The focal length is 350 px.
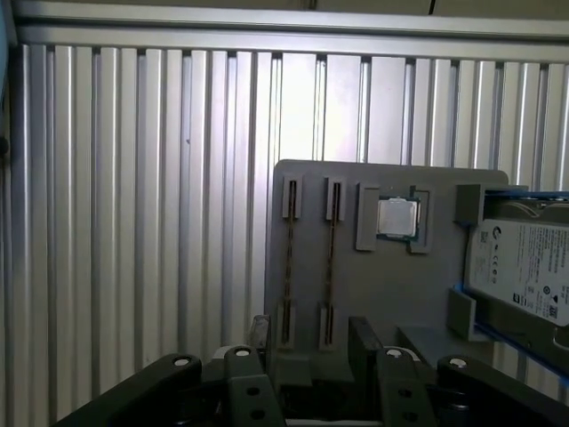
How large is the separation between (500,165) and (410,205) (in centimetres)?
9.6

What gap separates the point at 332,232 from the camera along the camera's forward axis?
302 millimetres

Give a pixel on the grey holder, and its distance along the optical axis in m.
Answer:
(391, 294), 0.311 m

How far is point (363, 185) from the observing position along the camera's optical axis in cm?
29.4

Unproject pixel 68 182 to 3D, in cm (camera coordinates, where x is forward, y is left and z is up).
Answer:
(31.2, 19.3, 3.1)

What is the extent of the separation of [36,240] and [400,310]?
0.333 metres

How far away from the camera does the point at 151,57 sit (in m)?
0.306

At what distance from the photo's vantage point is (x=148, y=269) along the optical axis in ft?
1.038

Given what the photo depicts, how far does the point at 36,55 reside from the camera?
1.000 feet

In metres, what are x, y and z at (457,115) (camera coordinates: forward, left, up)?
(0.307, -0.152, 0.090)

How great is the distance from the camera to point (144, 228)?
1.031ft

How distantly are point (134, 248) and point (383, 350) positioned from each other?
0.264m

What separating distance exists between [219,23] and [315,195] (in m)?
0.171

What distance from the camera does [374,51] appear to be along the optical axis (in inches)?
12.03

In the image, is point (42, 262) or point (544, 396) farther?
point (42, 262)

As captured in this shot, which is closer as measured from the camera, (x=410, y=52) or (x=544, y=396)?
(x=544, y=396)

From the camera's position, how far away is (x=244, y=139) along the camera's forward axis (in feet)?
1.016

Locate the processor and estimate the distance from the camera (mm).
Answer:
(396, 218), 298 mm
